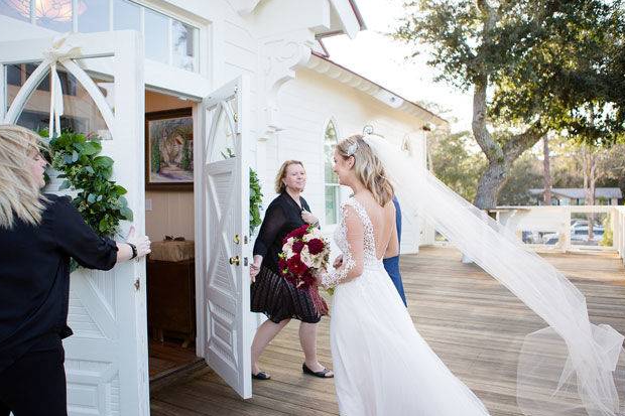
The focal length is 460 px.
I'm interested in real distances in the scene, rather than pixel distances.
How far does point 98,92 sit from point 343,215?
1.62 m

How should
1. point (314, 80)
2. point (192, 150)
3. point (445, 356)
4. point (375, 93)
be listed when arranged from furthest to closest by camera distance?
point (375, 93)
point (314, 80)
point (192, 150)
point (445, 356)

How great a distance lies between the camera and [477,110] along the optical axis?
38.4 feet

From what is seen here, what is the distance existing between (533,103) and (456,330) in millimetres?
7805

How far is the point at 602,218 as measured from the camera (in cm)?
4078

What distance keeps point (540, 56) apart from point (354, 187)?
995cm

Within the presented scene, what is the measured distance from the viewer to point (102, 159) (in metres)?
2.68

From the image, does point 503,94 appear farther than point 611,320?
Yes

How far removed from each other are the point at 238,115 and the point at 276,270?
1287 millimetres

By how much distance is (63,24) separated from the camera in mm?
3298

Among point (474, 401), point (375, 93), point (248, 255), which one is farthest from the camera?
point (375, 93)

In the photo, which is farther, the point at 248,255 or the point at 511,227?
the point at 511,227

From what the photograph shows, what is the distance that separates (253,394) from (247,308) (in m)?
0.75

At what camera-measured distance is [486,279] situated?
889 centimetres

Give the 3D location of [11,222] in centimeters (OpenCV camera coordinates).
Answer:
(-109, 5, 166)

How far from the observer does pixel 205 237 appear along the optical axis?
15.0ft

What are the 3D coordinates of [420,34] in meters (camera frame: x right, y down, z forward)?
(2.64, -4.23, 11.46)

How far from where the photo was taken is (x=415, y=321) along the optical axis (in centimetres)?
590

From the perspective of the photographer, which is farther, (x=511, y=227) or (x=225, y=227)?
(x=511, y=227)

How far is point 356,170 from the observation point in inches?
105

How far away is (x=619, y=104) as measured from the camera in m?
10.5

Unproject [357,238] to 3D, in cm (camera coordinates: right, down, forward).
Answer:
(25, 17, 255)

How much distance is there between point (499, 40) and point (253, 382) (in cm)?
959
